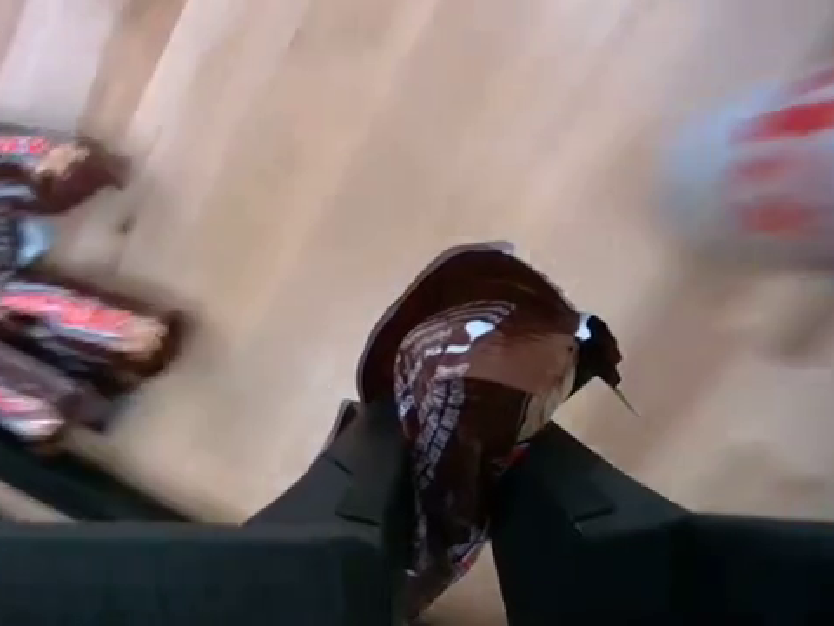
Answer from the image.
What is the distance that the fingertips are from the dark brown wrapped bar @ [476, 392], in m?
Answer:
0.037 metres
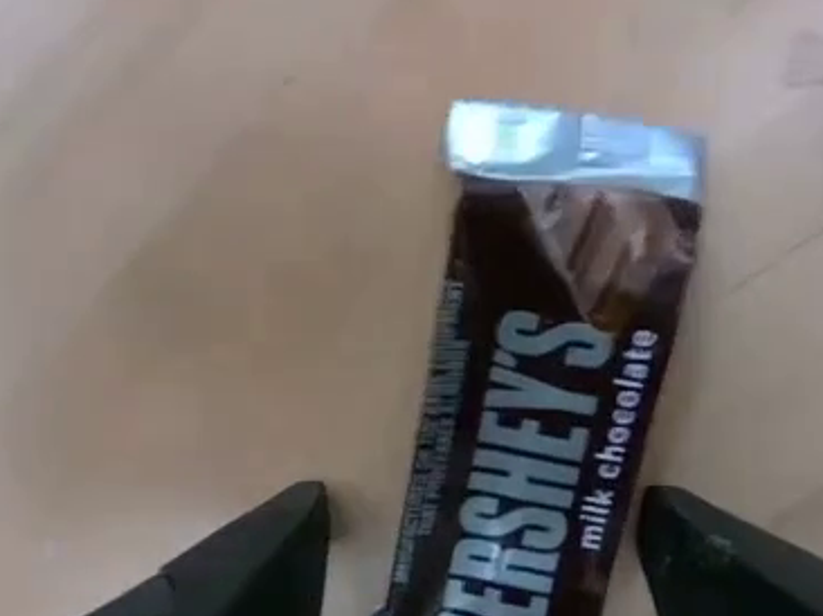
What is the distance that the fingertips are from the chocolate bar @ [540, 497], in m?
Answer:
0.017 metres
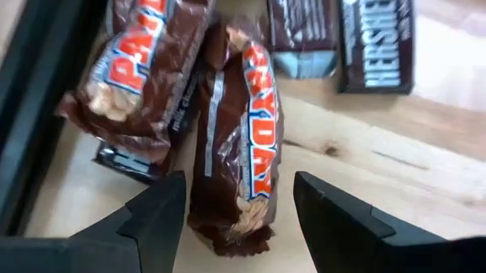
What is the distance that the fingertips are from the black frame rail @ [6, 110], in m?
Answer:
0.092 metres
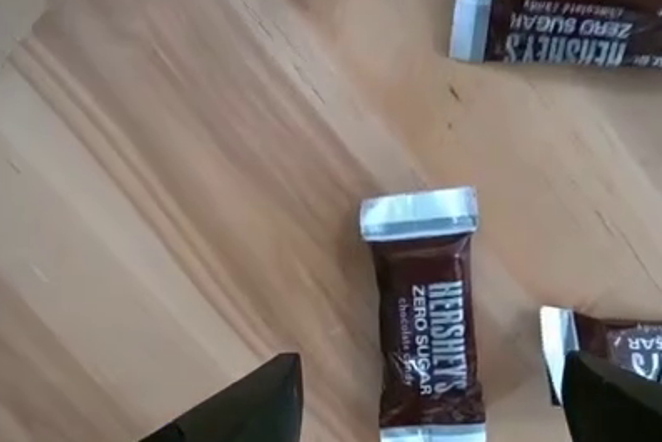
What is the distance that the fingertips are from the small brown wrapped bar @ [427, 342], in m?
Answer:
0.048 metres
